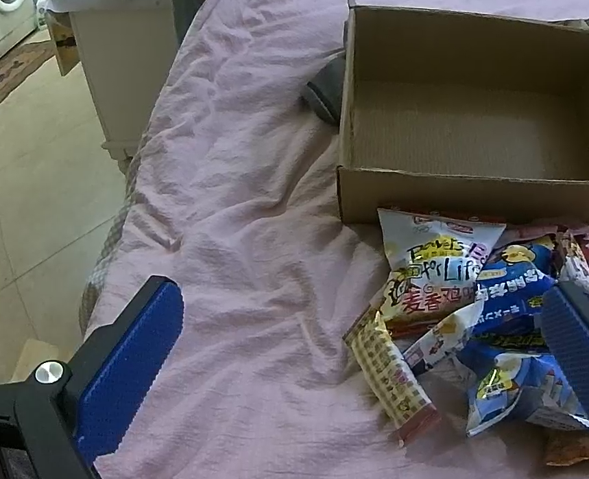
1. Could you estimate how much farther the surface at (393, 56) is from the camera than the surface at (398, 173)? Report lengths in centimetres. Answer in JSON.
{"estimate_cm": 11.4}
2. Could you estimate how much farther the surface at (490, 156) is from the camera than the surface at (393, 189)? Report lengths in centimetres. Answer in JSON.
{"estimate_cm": 8.0}
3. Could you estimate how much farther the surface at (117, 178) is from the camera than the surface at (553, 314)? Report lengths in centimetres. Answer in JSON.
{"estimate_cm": 108.2}
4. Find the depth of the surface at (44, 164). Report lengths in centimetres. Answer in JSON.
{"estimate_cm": 126.7}
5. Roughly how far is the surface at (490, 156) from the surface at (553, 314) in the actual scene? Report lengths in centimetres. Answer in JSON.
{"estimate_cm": 33.3}
